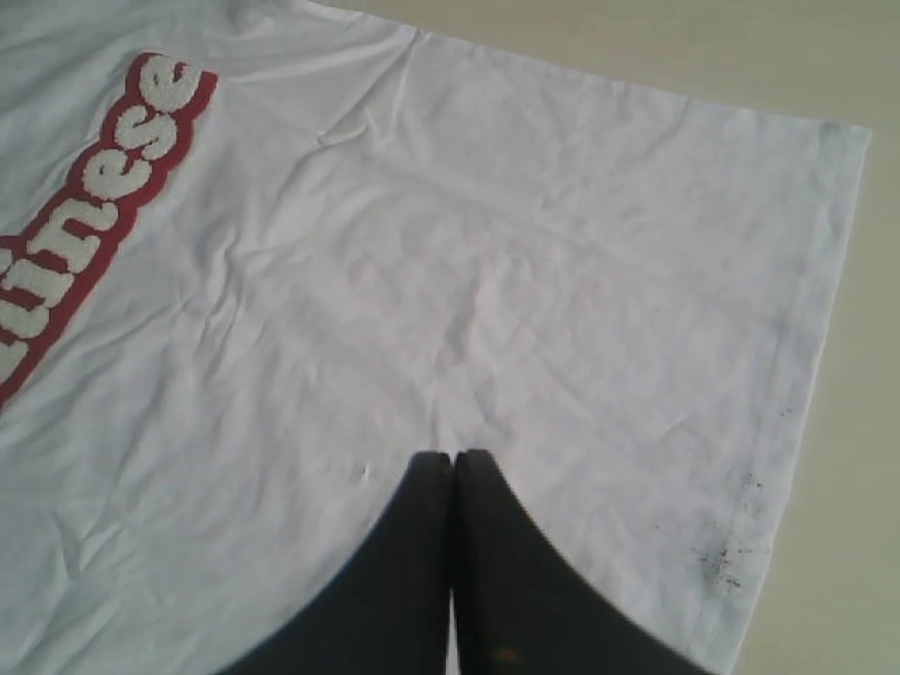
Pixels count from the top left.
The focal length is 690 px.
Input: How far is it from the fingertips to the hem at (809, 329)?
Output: Distance is 31.0 cm.
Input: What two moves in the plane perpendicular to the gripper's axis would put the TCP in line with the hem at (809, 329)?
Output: The gripper should go 19.0 cm to the right and 6.4 cm down.
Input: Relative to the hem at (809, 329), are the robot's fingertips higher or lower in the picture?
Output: The robot's fingertips are lower in the picture.
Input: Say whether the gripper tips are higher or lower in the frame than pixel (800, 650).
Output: The gripper tips are higher in the frame.
